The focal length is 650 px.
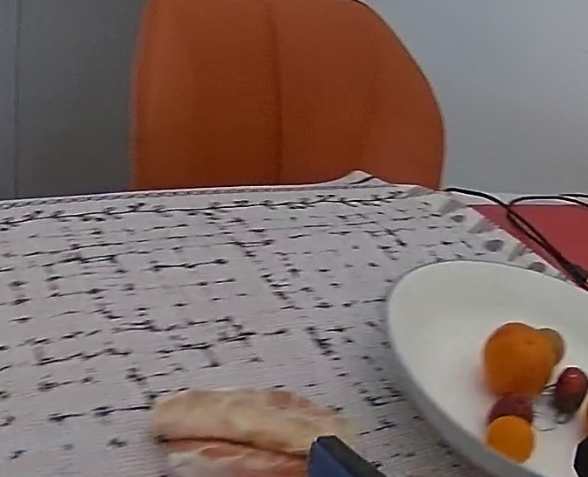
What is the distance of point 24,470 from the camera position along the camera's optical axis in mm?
233

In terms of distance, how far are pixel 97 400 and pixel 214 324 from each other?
9.3 cm

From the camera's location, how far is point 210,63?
29.52 inches

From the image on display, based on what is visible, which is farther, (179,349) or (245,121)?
(245,121)

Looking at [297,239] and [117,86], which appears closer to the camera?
[297,239]

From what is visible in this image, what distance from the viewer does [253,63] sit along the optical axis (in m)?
0.815

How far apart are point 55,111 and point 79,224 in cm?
128.2

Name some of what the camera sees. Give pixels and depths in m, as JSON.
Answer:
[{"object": "peeled citrus", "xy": [246, 445], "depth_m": 0.263}, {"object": "orange chair", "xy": [281, 86], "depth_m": 0.861}]

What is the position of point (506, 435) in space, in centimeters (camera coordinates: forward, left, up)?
(28.9, -10.4, -9.0)

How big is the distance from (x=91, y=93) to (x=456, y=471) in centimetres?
154.9

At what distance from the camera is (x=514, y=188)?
116.7 centimetres

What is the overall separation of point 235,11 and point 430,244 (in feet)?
1.457

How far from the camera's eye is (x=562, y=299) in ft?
1.344

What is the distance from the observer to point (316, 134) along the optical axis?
890 mm

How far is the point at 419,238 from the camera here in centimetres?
51.7

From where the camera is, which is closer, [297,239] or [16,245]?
[16,245]

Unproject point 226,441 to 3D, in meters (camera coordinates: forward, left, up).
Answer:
(0.265, 0.027, -0.085)

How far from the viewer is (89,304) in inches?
13.83
